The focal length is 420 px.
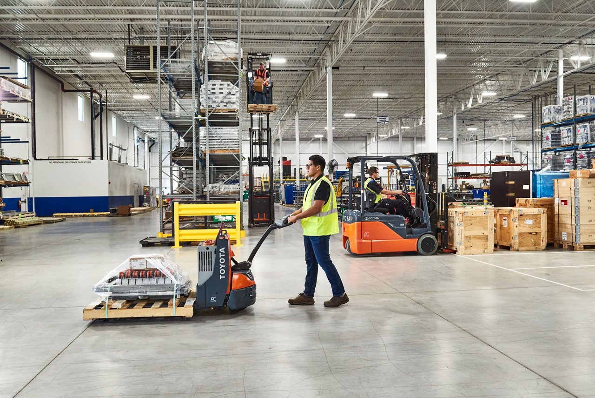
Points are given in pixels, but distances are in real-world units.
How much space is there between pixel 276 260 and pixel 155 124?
35191 millimetres

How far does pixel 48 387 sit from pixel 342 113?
34.1 meters

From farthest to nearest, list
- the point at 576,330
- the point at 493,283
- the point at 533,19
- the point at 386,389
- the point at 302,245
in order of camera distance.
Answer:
the point at 533,19
the point at 302,245
the point at 493,283
the point at 576,330
the point at 386,389

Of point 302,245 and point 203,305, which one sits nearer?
point 203,305

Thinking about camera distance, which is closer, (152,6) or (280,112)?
(152,6)

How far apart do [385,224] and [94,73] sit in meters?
21.3

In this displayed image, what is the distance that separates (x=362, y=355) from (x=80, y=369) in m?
2.25

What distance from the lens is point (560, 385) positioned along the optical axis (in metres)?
2.92

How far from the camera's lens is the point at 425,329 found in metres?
4.16

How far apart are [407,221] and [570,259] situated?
127 inches

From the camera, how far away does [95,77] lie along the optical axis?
2502 centimetres

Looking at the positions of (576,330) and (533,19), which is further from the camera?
(533,19)

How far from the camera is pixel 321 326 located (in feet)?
14.0

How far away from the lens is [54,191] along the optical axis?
22906 millimetres

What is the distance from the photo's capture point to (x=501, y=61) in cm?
2228

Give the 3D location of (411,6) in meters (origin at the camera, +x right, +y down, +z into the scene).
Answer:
(4.27, -7.19, 15.64)

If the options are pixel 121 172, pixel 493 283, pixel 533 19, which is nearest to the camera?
pixel 493 283

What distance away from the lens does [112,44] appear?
19578 millimetres

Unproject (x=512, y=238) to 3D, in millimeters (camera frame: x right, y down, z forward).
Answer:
(4859, 884, 9477)

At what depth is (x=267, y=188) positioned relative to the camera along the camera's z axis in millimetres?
34375

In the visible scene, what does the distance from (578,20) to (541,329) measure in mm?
17737

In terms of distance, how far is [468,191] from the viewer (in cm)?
2750

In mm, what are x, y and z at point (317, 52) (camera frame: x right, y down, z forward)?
(1017, -7342, 21047)
